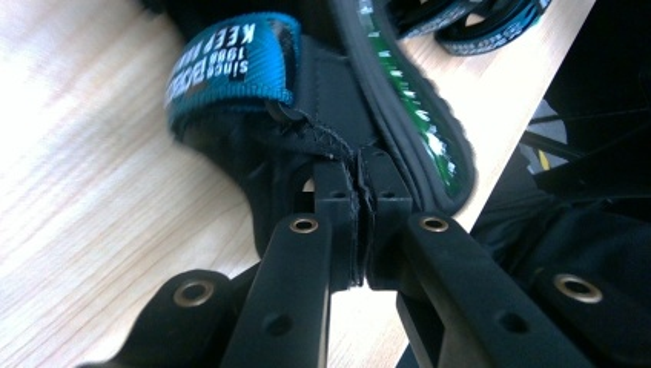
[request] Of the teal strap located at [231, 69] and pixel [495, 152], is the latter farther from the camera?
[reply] yes
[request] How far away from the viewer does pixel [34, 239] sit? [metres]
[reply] 0.119 m
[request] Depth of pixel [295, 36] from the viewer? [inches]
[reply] 4.1 in
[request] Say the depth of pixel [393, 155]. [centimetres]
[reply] 10.3 cm
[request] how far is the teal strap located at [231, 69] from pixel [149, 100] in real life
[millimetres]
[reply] 52 mm
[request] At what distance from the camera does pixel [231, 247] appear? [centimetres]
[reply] 15.2 cm
